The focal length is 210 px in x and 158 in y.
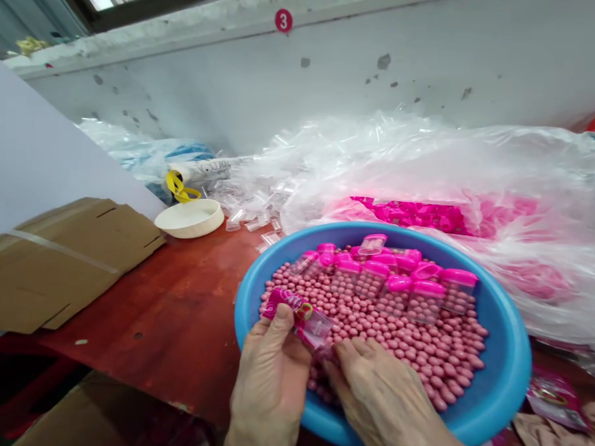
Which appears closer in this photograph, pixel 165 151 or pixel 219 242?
pixel 219 242

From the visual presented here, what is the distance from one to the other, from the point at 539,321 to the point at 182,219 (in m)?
0.78

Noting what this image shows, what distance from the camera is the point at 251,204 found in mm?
612

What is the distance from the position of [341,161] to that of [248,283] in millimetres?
413

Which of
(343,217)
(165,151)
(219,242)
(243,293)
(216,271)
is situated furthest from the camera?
(165,151)

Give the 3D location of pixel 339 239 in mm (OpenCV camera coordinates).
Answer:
(79, 40, 383)

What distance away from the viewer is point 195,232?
527 mm

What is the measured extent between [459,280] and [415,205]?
0.810 ft

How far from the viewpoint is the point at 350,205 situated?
0.41 metres

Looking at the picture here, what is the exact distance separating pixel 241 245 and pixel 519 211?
54.4 cm

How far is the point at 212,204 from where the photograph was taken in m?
0.63

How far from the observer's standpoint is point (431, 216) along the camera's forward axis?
44.7cm

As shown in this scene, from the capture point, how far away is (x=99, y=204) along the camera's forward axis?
426mm

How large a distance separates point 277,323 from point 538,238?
1.241ft

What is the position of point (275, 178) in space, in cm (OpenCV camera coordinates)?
(-6.1, -16.9, 60.5)

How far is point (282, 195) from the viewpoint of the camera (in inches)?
22.59

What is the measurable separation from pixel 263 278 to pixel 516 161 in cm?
42.5

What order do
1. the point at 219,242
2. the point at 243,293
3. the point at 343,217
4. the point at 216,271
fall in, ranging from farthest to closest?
1. the point at 219,242
2. the point at 216,271
3. the point at 343,217
4. the point at 243,293

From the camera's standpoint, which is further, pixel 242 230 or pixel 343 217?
pixel 242 230

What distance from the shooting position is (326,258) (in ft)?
1.03

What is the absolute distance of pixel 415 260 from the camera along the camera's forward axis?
313mm

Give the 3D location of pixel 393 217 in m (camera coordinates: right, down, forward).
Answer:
(0.207, -0.015, 0.436)

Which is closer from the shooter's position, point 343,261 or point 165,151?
point 343,261
